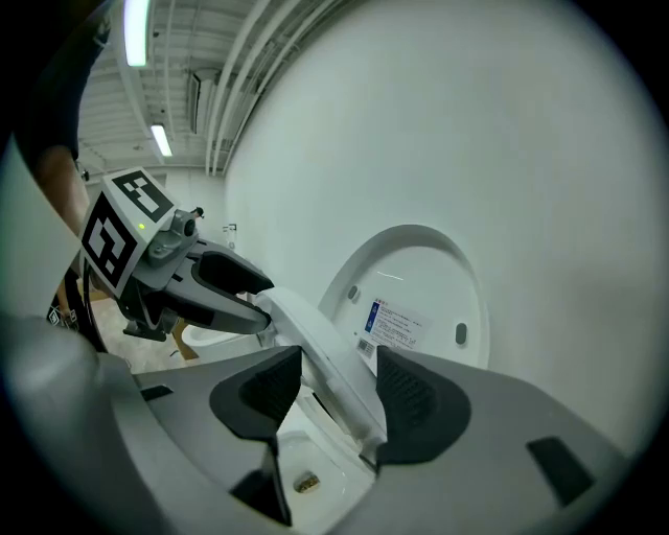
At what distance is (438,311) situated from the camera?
28.4 centimetres

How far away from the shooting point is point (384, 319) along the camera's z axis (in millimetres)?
369

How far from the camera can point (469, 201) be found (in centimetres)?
26.4

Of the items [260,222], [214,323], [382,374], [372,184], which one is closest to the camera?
[382,374]

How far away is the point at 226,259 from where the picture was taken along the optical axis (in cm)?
17.0

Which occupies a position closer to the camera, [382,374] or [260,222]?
[382,374]

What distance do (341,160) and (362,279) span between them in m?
0.44

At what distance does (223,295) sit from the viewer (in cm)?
12.4

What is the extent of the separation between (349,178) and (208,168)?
448.2 cm

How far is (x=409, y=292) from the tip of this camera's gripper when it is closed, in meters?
0.28

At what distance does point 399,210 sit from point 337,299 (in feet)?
0.99

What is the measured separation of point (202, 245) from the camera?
0.15 meters

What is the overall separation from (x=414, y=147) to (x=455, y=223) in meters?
0.23

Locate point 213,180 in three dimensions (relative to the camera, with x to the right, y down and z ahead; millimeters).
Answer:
(-3267, -2344, 3173)

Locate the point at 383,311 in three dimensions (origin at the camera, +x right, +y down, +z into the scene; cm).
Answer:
(11.0, 10.4, 37.3)

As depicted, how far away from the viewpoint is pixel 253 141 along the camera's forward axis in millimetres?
1388

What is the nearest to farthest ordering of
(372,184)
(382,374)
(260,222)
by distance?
(382,374) → (372,184) → (260,222)

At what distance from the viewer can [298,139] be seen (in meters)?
0.72

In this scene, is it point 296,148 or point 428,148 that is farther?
point 296,148

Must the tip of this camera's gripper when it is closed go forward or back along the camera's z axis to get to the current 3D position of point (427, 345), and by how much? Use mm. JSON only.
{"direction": "forward", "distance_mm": 184}

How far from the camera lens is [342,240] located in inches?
20.88

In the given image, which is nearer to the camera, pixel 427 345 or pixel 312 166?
pixel 427 345

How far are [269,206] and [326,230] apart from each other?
678 mm

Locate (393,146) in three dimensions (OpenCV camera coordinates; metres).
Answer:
(0.157, -0.349, 0.369)

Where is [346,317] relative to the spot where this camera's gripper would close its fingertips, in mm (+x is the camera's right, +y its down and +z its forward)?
(31, 85, 340)

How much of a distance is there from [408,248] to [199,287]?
1.220 ft

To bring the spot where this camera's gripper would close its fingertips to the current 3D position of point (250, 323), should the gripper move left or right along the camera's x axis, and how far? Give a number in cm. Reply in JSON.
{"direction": "left", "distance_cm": 7.5}
